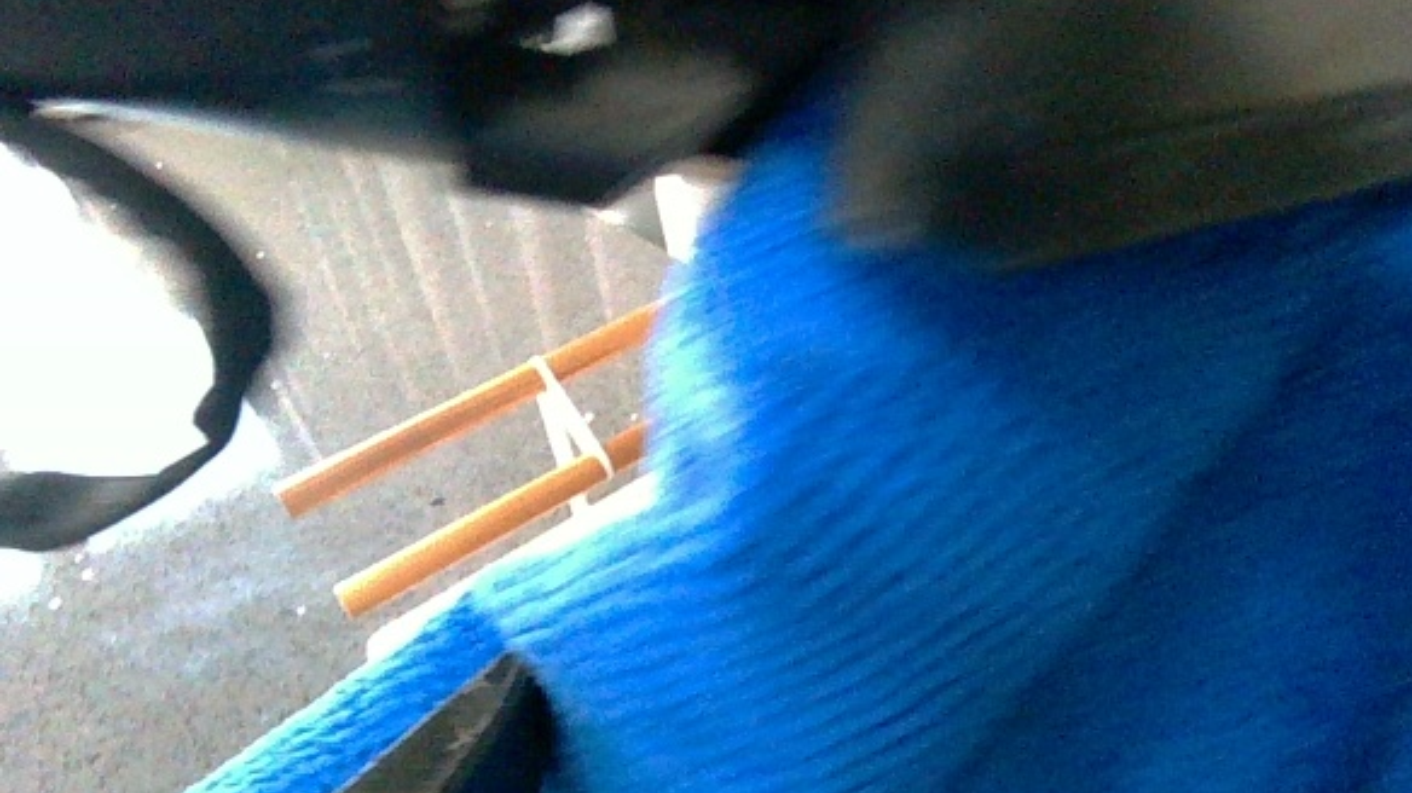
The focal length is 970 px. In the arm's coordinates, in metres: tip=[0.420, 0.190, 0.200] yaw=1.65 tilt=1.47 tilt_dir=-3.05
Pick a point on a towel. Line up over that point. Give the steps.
Towel: at (1016, 668)
Where the gripper would land: (848, 675)
Gap right in the picture ≈ 0.014 m
Gap up in the picture ≈ -0.014 m
Picture right, in the arm's axes = (cos(yaw), sin(yaw)) = (cos(1.65), sin(1.65)) = (-0.079, 0.997)
Picture up, in the arm's axes = (-sin(yaw), cos(yaw)) = (-0.997, -0.079)
Move = gap right × picture right + gap up × picture up = 0.014 × (-0.079, 0.997) + (-0.014) × (-0.997, -0.079) = (0.013, 0.015) m
Target = tip + move = (0.420, 0.190) + (0.013, 0.015) = (0.433, 0.205) m
Distance to move = √(0.013² + 0.015²) = 0.01985 m
Lined up before moving (within 0.02 m)? 0.01985 < 0.02, so yes
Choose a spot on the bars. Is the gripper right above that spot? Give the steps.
Bars: at (496, 523)
Where the gripper would land: (848, 675)
Gap right in the picture ≈ -0.145 m
Gap up in the picture ≈ 0.249 m
Picture right, in the arm's axes = (cos(yaw), sin(yaw)) = (cos(1.65), sin(1.65)) = (-0.079, 0.997)
Picture up, in the arm's axes = (-sin(yaw), cos(yaw)) = (-0.997, -0.079)
Move = gap right × picture right + gap up × picture up = -0.145 × (-0.079, 0.997) + 0.249 × (-0.997, -0.079) = (-0.237, -0.164) m
Target = tip + move = (0.420, 0.190) + (-0.237, -0.164) = (0.183, 0.026) m
Distance to move = √((-0.237)² + (-0.164)²) = 0.288 m
Lined up (within 0.02 m)? 0.288 ≥ 0.02, so no
